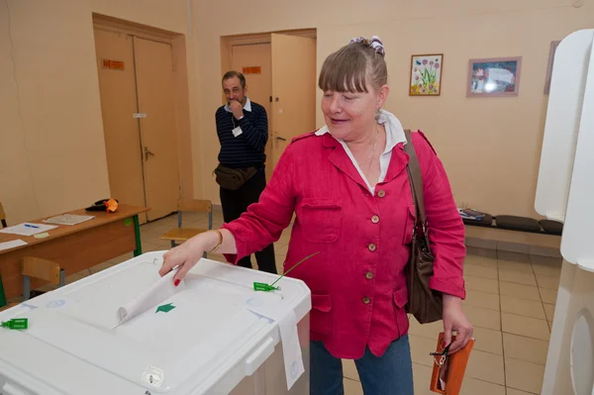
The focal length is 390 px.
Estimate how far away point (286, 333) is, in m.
0.81
